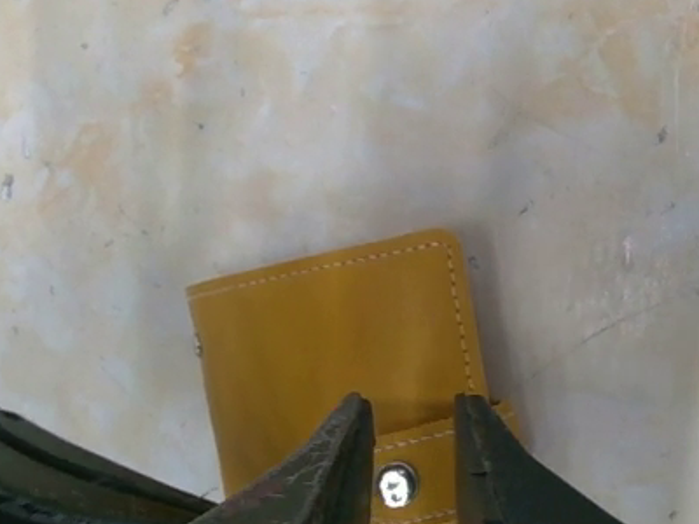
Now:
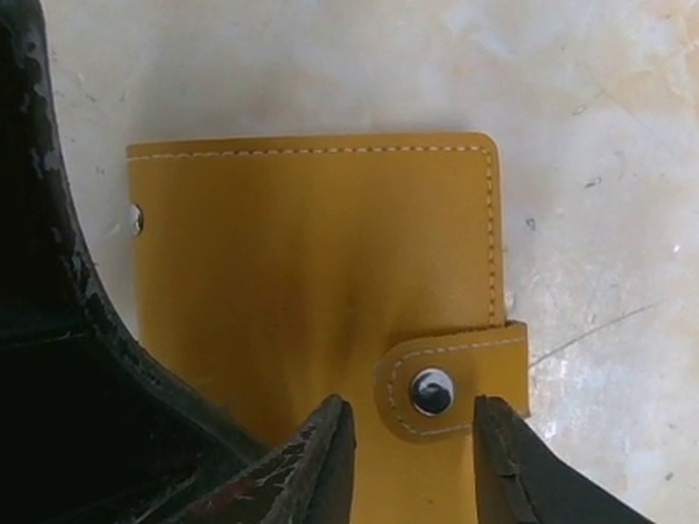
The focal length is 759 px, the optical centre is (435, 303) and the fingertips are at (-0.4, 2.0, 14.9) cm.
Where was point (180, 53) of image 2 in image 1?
[190, 182]
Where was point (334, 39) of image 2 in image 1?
[288, 138]
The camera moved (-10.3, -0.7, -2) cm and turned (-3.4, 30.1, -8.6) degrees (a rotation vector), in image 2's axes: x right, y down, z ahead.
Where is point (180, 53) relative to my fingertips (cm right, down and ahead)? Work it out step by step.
In image 1: (190, 182)
Lens distortion: small
Corrected for the turn = (190, 182) rotated by (3.4, -30.1, 8.6) degrees = (-375, -16)
Shift in x = -375 - 180 = -555 px
Pixels from centre = -375 - 435 = -810 px
Depth = (focal length * move right - pixels from centre * move ahead) / shift = (759 * (-10.3) - (-810) * (-2)) / (-555) = (-7817.7 - 1620) / (-555) = -9437.7 / (-555) = 17.0 cm
Right of the camera = (x - centre x) * depth / focal length = (180 - 435) * 17.0 / 759 = -5.7 cm
Down from the camera = (y - centre y) * depth / focal length = (53 - 303) * 17.0 / 759 = -5.6 cm
Offset = (right, down, depth) - fingertips = (-5.7, -5.6, 17.0) - (-0.4, 2.0, 14.9) = (-5.3, -7.6, 2.1) cm
Would the fingertips close on that exact spot? no
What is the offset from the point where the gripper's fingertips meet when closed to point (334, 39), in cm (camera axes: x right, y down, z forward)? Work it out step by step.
In image 1: (288, 138)
Lens distortion: small
Corrected for the turn = (288, 138) rotated by (3.4, -30.1, 8.6) degrees = (-188, -30)
Shift in x = -188 - 334 = -522 px
Pixels from centre = -188 - 435 = -623 px
Depth = (focal length * move right - pixels from centre * move ahead) / shift = (759 * (-10.3) - (-623) * (-2)) / (-522) = (-7817.7 - 1246) / (-522) = -9063.7 / (-522) = 17.4 cm
Right of the camera = (x - centre x) * depth / focal length = (334 - 435) * 17.4 / 759 = -2.3 cm
Down from the camera = (y - centre y) * depth / focal length = (39 - 303) * 17.4 / 759 = -6.1 cm
Offset = (right, down, depth) - fingertips = (-2.3, -6.1, 17.4) - (-0.4, 2.0, 14.9) = (-1.9, -8.1, 2.5) cm
Would the fingertips close on that exact spot? no
